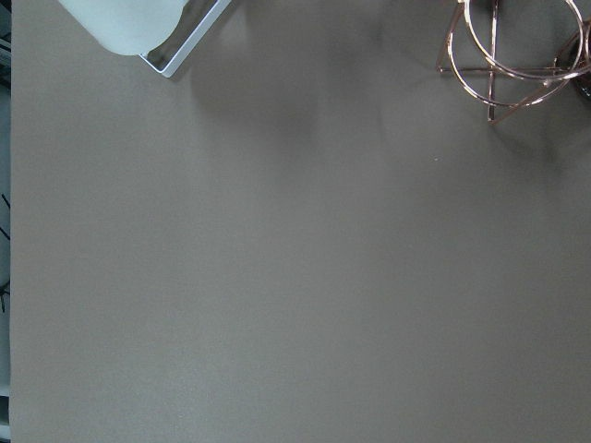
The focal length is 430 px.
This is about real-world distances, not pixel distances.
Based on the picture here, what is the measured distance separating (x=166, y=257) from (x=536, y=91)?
329 millimetres

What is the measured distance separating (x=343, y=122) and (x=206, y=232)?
0.160 m

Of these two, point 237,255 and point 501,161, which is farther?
point 237,255

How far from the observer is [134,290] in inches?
16.41

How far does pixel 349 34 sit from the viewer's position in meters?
0.372

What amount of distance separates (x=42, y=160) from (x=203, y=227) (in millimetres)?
186

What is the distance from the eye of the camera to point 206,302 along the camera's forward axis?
40.3 cm

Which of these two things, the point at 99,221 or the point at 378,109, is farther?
the point at 99,221

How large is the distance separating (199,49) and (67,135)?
15.9 cm

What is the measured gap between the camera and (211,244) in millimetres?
400

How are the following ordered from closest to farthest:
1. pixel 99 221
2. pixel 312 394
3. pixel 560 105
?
pixel 560 105 < pixel 312 394 < pixel 99 221

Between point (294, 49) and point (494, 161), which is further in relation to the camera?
point (294, 49)

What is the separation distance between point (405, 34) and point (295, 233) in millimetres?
195

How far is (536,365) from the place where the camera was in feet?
1.146

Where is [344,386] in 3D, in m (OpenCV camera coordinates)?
(0.043, 0.143, 0.379)

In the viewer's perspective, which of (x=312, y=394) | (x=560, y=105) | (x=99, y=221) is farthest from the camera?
(x=99, y=221)

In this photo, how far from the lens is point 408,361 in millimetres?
368

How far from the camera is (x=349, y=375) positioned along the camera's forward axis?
0.378 meters

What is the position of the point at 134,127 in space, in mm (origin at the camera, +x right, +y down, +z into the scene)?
(-155, -93, 413)

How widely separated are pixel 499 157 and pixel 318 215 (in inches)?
6.16

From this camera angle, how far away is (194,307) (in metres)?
0.405

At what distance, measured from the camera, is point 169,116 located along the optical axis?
0.406 meters

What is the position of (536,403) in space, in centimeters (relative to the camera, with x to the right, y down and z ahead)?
(19.7, 14.7, 35.0)
